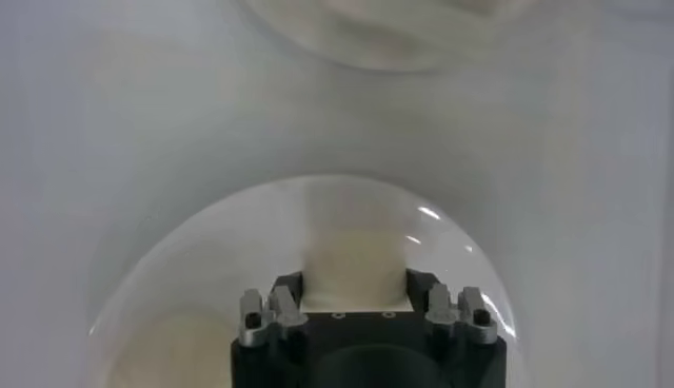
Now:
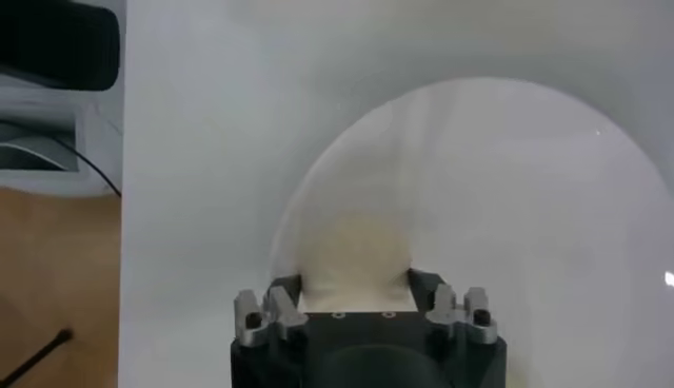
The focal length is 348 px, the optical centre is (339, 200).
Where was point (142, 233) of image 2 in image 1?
out of view
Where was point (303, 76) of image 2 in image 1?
[157, 151]
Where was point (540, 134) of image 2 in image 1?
[395, 230]
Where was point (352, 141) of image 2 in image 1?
[190, 233]
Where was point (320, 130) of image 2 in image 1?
[170, 209]
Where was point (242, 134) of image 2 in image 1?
[79, 208]
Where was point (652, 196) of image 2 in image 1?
[491, 297]
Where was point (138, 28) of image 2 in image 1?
out of view
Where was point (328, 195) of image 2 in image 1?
[161, 286]
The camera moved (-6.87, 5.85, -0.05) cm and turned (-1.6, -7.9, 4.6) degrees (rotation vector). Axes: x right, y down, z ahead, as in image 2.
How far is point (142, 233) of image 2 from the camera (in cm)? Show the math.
Same point in image 1: out of view, so can't triangulate
Estimated depth ≈ 24.1 cm
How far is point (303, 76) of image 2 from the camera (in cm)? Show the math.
Same point in image 1: (157, 151)
Lens distortion: small
Without the rotation = (157, 151) rotated by (1.6, 7.9, -4.6) degrees = (210, 156)
Disparity in x = 210 − 303 = -93 px
Pixels from centre = 210 − 339 = -129 px
Depth = (focal length × move right − pixels from centre × move ahead) / disparity = (348 × (-6.87) − (-129) × (-0.05)) / (-93) = (-2390.76 − 6.45) / (-93) = -2397.21 / (-93) = 25.8 cm
